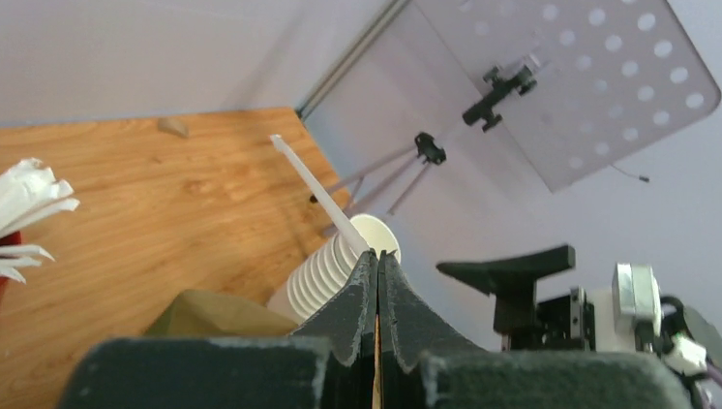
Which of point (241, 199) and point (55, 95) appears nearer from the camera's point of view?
point (55, 95)

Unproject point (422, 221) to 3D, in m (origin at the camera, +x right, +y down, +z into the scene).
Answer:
(0.146, 0.040, 0.979)

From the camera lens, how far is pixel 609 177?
2.452ft

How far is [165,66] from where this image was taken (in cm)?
68.0

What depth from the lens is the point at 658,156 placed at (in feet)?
2.294

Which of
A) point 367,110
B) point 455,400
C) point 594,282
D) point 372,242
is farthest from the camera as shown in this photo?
point 367,110

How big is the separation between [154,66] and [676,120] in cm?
78.2

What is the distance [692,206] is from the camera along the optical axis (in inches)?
27.03

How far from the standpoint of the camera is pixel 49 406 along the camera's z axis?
46.9cm

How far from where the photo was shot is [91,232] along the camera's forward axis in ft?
1.954

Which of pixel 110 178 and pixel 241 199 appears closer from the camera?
pixel 110 178

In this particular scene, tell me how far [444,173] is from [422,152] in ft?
0.850

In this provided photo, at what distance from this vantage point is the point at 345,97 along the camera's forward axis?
40.38 inches

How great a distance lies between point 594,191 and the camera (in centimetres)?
76.5

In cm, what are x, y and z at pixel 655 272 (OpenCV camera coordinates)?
(54.4, 12.6, 73.6)

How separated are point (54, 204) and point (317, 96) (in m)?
0.743

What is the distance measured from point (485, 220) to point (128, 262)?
666mm
